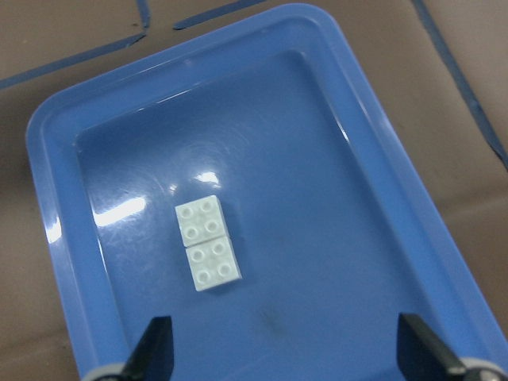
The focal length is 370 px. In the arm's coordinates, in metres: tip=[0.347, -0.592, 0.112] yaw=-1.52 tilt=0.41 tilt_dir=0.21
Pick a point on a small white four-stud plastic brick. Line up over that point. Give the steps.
Small white four-stud plastic brick: pixel (203, 229)
Where the gripper would land: (284, 319)
Error right in the picture ~ -0.057 m
Error up in the picture ~ 0.063 m
Picture right, in the arm's axes = (cos(yaw), sin(yaw)) = (cos(-1.52), sin(-1.52)) = (0.051, -0.999)
Picture up, in the arm's axes = (-sin(yaw), cos(yaw)) = (0.999, 0.051)
Move = error right * picture right + error up * picture up = -0.057 * (0.051, -0.999) + 0.063 * (0.999, 0.051) = (0.060, 0.060) m
New position = tip + move = (0.347, -0.592) + (0.060, 0.060) = (0.407, -0.532) m
Distance to move = sqrt(0.060**2 + 0.060**2) = 0.085 m
Lined up before the move (within 0.02 m)? 0.085 >= 0.02, so no
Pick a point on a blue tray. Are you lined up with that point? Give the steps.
Blue tray: pixel (258, 114)
Where the gripper would land: (284, 319)
Error right in the picture ~ -0.016 m
Error up in the picture ~ 0.164 m
Picture right, in the arm's axes = (cos(yaw), sin(yaw)) = (cos(-1.52), sin(-1.52)) = (0.051, -0.999)
Picture up, in the arm's axes = (-sin(yaw), cos(yaw)) = (0.999, 0.051)
Move = error right * picture right + error up * picture up = -0.016 * (0.051, -0.999) + 0.164 * (0.999, 0.051) = (0.163, 0.024) m
New position = tip + move = (0.347, -0.592) + (0.163, 0.024) = (0.510, -0.568) m
Distance to move = sqrt(0.163**2 + 0.024**2) = 0.165 m
Lined up (within 0.02 m)? 0.165 >= 0.02, so no
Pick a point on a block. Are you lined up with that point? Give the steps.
Block: pixel (212, 259)
Where the gripper would land: (284, 319)
Error right in the picture ~ -0.051 m
Error up in the picture ~ 0.042 m
Picture right, in the arm's axes = (cos(yaw), sin(yaw)) = (cos(-1.52), sin(-1.52)) = (0.051, -0.999)
Picture up, in the arm's axes = (-sin(yaw), cos(yaw)) = (0.999, 0.051)
Move = error right * picture right + error up * picture up = -0.051 * (0.051, -0.999) + 0.042 * (0.999, 0.051) = (0.039, 0.053) m
New position = tip + move = (0.347, -0.592) + (0.039, 0.053) = (0.386, -0.539) m
Distance to move = sqrt(0.039**2 + 0.053**2) = 0.066 m
Lined up (within 0.02 m)? 0.066 >= 0.02, so no
